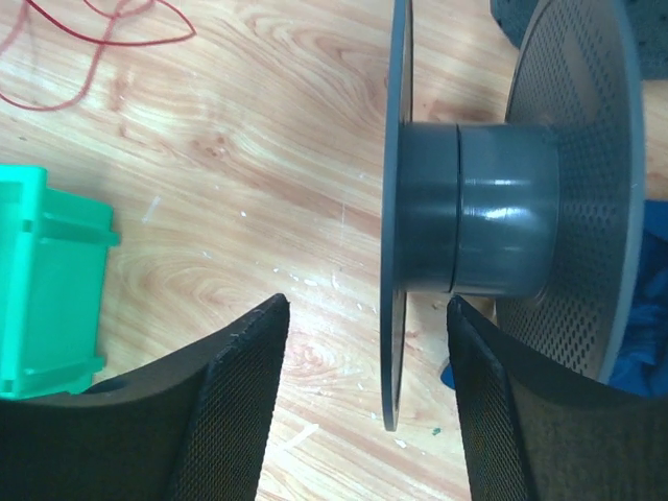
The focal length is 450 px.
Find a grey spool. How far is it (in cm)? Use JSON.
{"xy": [513, 195], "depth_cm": 16.1}
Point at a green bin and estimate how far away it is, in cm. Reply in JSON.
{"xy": [29, 237], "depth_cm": 25.1}
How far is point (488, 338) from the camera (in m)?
0.104
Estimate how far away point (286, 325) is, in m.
0.148
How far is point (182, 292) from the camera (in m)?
0.323
